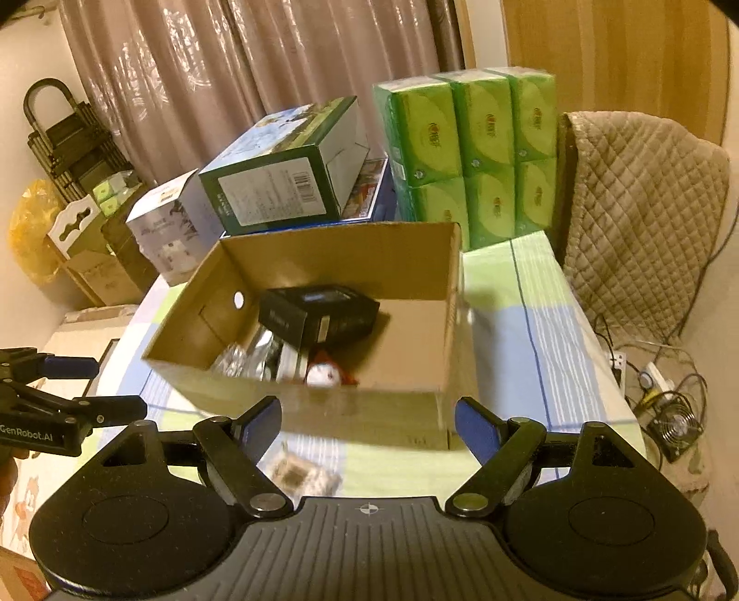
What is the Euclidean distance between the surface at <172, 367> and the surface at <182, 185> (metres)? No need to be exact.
0.38

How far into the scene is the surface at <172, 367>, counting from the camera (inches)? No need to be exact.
12

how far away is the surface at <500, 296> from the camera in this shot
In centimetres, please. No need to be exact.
44

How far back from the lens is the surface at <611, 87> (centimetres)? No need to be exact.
37

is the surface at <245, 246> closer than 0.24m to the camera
No

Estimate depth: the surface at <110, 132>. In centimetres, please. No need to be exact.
136

